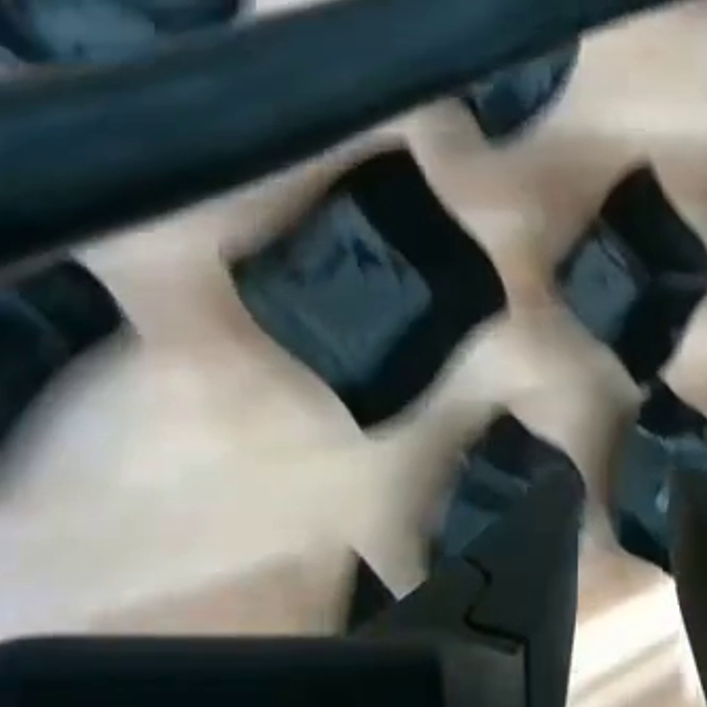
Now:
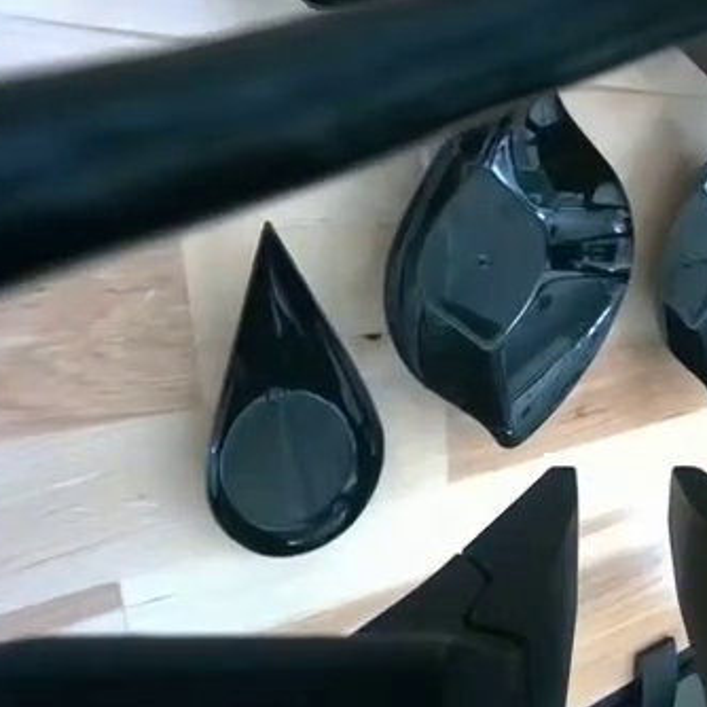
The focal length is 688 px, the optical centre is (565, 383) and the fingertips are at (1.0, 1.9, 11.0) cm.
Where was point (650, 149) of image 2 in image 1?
[591, 414]
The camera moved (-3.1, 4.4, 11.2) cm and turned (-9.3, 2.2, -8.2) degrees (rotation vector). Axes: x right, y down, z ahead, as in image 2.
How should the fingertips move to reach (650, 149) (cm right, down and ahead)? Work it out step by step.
Match in image 1: (591, 414)
Lens distortion: small
Corrected for the turn = (591, 414) rotated by (9.3, -2.2, 8.2) degrees = (568, 304)
Shift in y = 304 - 149 = 155 px
Pixels from centre = 304 - 383 = -79 px
Depth = (focal length · move down - pixels from centre · move ahead) / shift = (688 · 4.4 - (-79) · 11.2) / 155 = (3027.2 - (-884.8)) / 155 = 3912 / 155 = 25.2 cm
Right of the camera = (x - centre x) · depth / focal length = (650 - 565) · 25.2 / 688 = 3.1 cm
Down from the camera = (y - centre y) · depth / focal length = (149 - 383) · 25.2 / 688 = -8.6 cm
Offset = (right, down, depth) - fingertips = (3.1, -8.6, 25.2) - (1.0, 1.9, 11.0) = (2.1, -10.5, 14.2) cm
Would closing now pinch that exact spot? no
